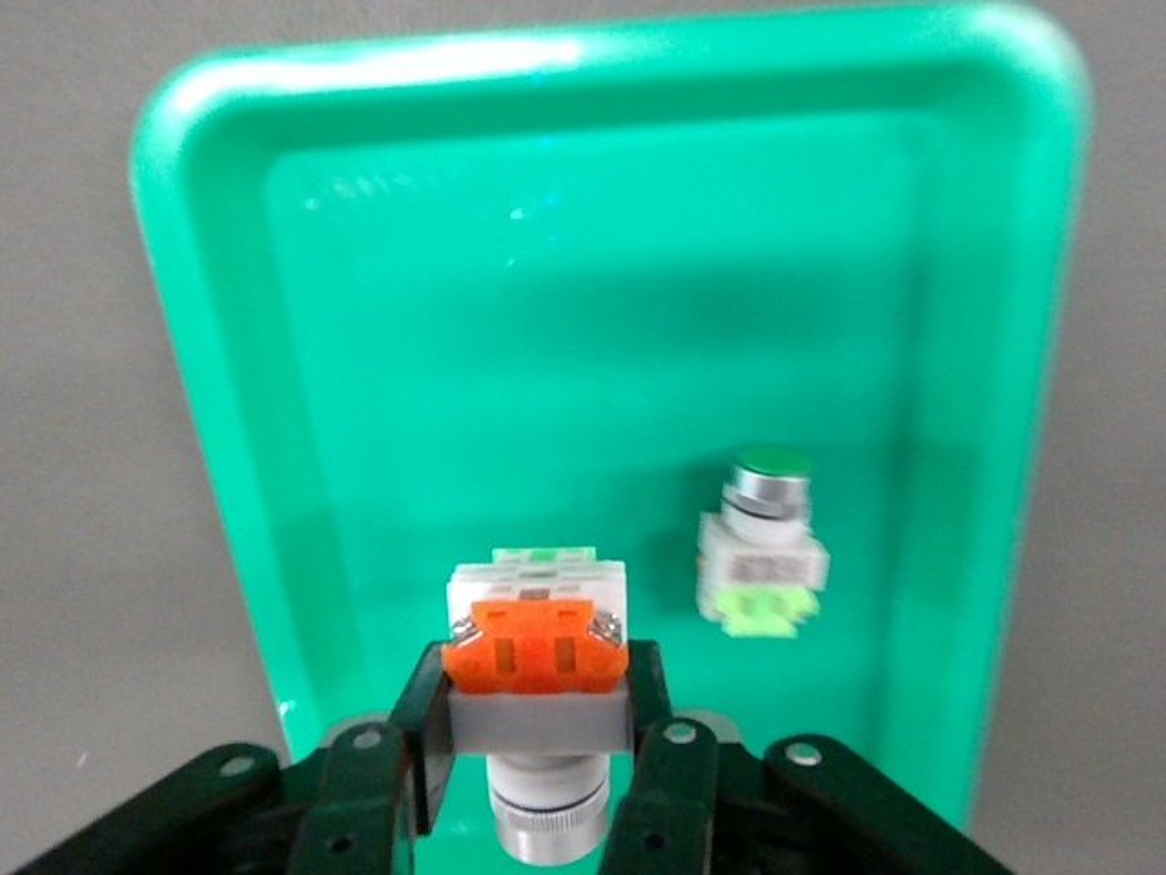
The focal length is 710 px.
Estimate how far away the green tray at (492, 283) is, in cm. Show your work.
True size ≈ 26.8 cm
Edges: (174, 335), (1037, 419)
Apparent size = √((1037 − 174)² + (419 − 335)²) = 867 px
Depth = focal length × true size ÷ apparent size = 710 × 26.8 ÷ 867 = 21.9 cm
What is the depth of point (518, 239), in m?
0.23
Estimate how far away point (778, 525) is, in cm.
23.6
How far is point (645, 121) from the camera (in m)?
0.21
